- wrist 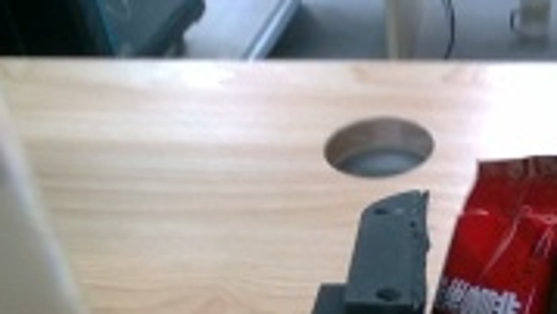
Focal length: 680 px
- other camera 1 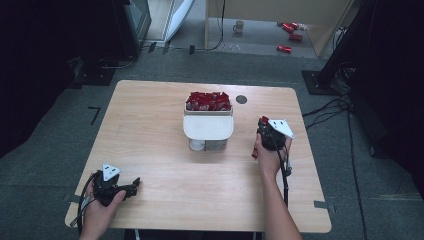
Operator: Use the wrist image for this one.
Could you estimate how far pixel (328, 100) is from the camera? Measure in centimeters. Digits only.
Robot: 34.8
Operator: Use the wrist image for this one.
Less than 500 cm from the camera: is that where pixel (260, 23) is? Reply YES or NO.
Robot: YES
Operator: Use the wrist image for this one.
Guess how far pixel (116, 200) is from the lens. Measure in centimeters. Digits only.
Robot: 30.4
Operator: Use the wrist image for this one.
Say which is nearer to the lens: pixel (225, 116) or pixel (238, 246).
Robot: pixel (238, 246)
